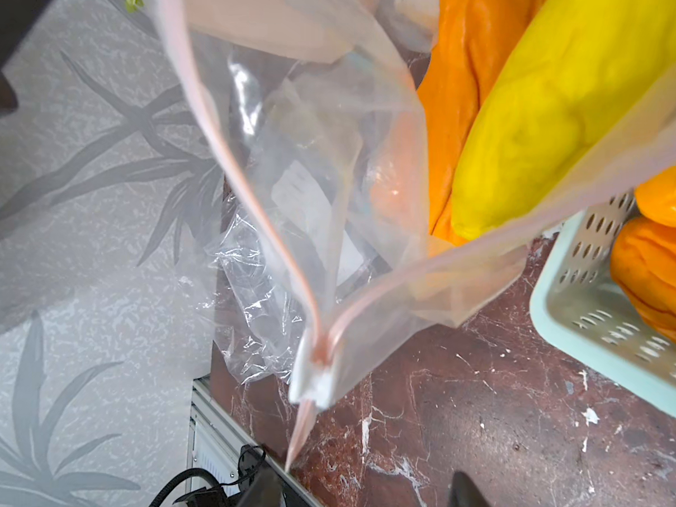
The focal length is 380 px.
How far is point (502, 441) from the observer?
11.23 inches

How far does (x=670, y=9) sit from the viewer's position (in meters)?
0.084

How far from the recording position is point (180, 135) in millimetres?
681

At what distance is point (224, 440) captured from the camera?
2.118ft

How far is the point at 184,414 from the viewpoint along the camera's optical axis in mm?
752

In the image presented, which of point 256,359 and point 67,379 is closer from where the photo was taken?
point 256,359

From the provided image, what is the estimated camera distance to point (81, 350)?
63.0 cm

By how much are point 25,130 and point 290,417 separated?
0.521m

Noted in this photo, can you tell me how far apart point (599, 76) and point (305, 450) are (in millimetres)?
486

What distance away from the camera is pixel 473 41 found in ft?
0.518

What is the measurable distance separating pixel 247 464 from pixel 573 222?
21.68 inches

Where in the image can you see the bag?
(329,137)

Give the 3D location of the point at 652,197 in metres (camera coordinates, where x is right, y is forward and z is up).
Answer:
(0.165, 0.188, 0.027)

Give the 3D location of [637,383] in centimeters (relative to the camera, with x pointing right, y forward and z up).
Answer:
(13.6, 16.0, -5.5)

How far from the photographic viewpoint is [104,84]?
606 millimetres

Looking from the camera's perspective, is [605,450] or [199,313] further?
[199,313]

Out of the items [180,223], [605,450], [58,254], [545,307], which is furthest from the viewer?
[180,223]

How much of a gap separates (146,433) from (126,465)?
59 mm
